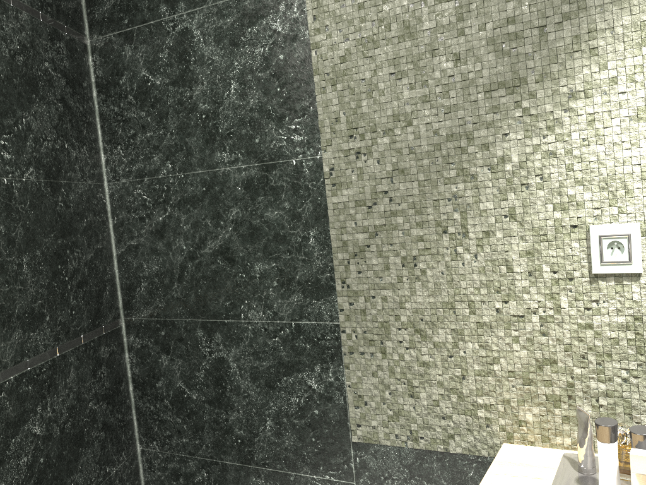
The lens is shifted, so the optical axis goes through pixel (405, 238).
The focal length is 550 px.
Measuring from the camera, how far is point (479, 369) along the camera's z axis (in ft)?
5.35

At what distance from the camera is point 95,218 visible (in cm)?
212

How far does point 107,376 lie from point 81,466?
337 mm

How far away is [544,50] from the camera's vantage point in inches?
57.5

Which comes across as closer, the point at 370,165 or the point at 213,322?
the point at 370,165

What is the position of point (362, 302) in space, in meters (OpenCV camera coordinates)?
(-0.14, 0.21, 1.77)

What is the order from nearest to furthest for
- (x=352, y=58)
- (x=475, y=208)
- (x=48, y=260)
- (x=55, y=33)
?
1. (x=475, y=208)
2. (x=352, y=58)
3. (x=48, y=260)
4. (x=55, y=33)

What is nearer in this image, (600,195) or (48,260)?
(600,195)

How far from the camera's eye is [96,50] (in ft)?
7.10

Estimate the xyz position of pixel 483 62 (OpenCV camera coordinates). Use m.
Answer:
(0.22, -0.49, 1.53)

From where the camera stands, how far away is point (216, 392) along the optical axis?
6.83 ft

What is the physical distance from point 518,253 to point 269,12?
1.13 m

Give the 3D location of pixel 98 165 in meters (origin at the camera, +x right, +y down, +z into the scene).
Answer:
(-1.21, -0.29, 2.18)

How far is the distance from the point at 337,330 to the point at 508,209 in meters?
0.70

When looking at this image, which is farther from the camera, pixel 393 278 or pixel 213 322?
pixel 213 322

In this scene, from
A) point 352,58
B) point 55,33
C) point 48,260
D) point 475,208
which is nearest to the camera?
point 475,208

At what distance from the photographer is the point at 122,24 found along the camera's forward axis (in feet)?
6.86

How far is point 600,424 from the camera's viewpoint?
4.24ft

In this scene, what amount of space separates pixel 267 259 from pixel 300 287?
0.53ft

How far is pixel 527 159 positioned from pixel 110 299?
5.60 feet

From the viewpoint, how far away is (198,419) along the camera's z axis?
2.14 m

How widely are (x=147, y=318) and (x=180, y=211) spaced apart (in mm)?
478

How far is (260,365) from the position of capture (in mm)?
1980
